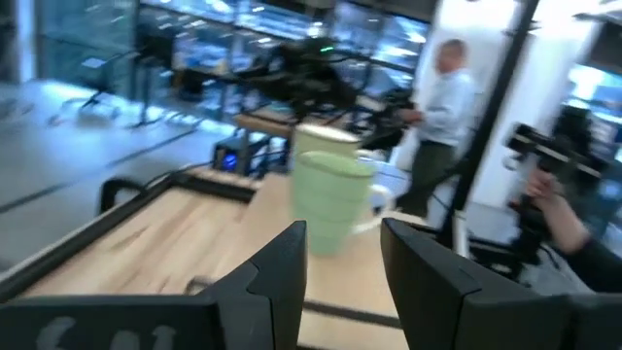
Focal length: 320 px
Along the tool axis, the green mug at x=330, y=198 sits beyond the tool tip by 8.3 inches.
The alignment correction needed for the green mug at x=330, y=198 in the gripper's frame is 0.3 inches right and 3.1 inches down.
